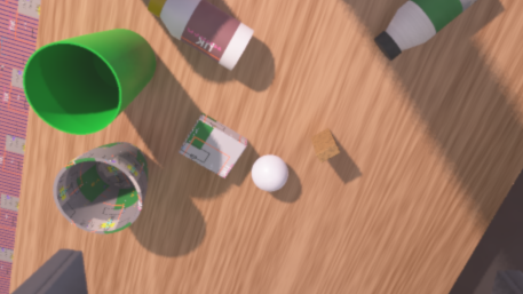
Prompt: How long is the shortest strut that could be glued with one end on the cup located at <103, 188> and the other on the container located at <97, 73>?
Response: 4.2 cm

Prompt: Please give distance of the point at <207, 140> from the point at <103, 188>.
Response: 13.8 cm

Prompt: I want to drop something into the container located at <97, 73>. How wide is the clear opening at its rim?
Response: 7.2 cm

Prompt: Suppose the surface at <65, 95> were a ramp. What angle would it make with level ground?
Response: 88 deg

